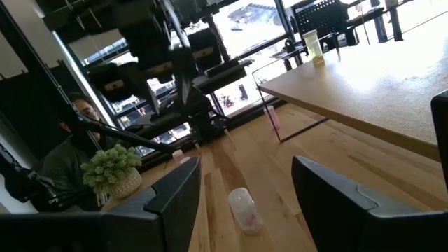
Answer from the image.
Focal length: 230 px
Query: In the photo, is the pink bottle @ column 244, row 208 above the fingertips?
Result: no
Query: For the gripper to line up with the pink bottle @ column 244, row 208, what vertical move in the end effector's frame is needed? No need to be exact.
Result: 160 millimeters down
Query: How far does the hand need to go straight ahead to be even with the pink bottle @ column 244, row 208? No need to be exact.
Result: 157 millimeters
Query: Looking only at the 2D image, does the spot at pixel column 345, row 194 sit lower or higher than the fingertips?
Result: lower
